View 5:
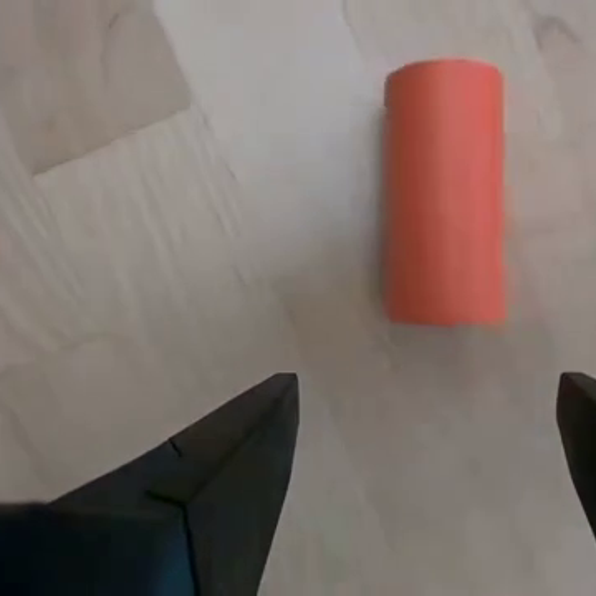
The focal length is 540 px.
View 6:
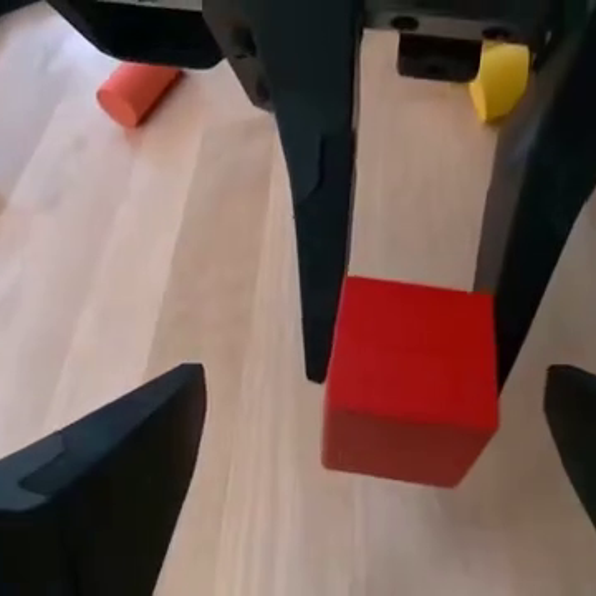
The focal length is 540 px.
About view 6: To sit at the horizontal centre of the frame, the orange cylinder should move right.
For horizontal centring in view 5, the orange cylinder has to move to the left.
